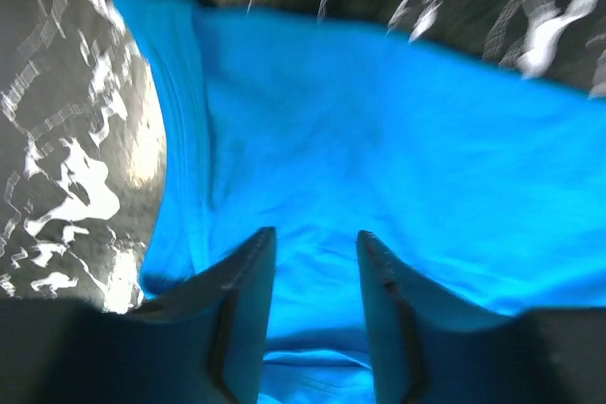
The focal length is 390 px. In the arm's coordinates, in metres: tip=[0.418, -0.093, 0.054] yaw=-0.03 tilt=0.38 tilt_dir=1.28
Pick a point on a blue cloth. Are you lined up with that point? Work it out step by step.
Blue cloth: at (330, 130)
Where the gripper would land: (309, 191)
Offset right in the picture ≈ 0.009 m
Offset up in the picture ≈ 0.030 m
Picture right, in the arm's axes = (cos(yaw), sin(yaw)) = (cos(-0.03), sin(-0.03)) = (1.000, -0.030)
Picture up, in the arm's axes = (-sin(yaw), cos(yaw)) = (0.030, 1.000)
Move = offset right * picture right + offset up * picture up = 0.009 * (1.000, -0.030) + 0.030 * (0.030, 1.000) = (0.010, 0.030) m
Goal = tip + move = (0.418, -0.093) + (0.010, 0.030) = (0.428, -0.063) m
Distance to move = sqrt(0.010^2 + 0.030^2) = 0.032 m
Lined up (within 0.02 m)? 0.032 >= 0.02, so no
